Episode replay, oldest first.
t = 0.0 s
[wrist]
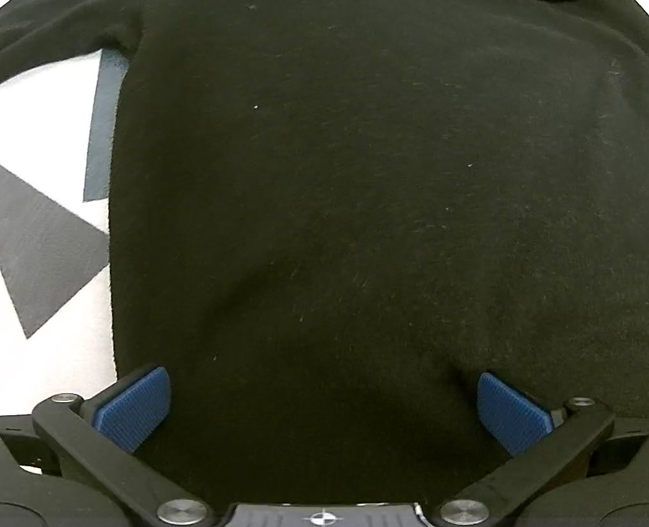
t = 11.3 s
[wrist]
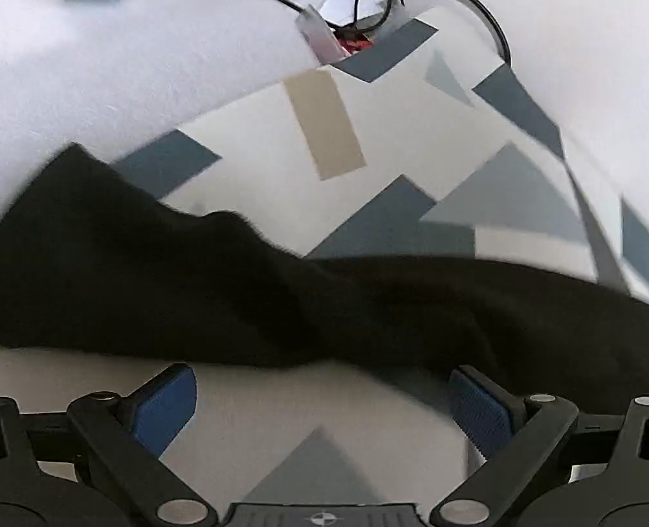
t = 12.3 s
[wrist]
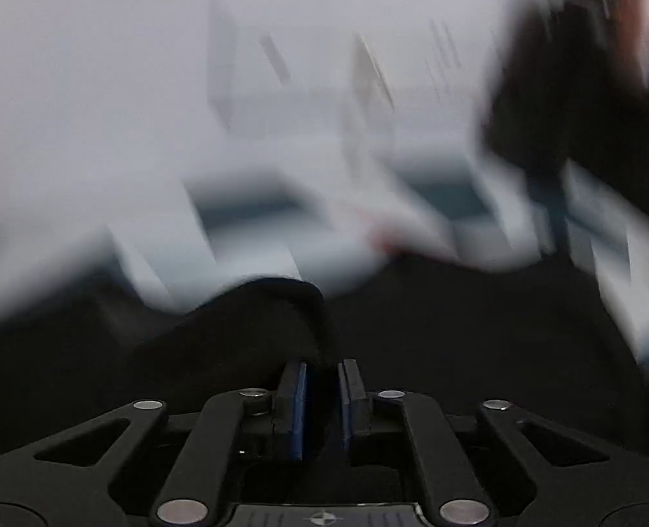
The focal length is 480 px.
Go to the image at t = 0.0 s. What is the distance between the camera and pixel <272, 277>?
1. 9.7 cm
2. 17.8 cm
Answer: 2.
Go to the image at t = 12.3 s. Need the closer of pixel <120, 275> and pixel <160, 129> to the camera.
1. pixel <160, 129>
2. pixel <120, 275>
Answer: 2.
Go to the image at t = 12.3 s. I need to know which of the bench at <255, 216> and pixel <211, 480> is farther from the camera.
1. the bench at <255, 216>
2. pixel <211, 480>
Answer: 1.
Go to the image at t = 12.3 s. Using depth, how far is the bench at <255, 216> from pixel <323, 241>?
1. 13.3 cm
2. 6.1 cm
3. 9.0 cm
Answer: 2.
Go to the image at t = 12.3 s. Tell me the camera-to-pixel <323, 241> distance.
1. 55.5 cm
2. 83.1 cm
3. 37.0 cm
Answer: 3.
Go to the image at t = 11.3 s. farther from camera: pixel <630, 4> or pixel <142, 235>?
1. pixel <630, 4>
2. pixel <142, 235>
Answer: 1.
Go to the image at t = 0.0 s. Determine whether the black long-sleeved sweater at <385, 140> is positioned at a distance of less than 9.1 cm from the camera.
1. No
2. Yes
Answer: 1.
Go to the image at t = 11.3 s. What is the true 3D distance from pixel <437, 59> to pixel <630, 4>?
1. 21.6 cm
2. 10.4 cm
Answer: 1.
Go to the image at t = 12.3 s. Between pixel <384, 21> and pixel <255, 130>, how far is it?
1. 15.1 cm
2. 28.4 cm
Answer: 1.
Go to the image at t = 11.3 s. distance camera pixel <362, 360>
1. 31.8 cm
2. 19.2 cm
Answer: 2.
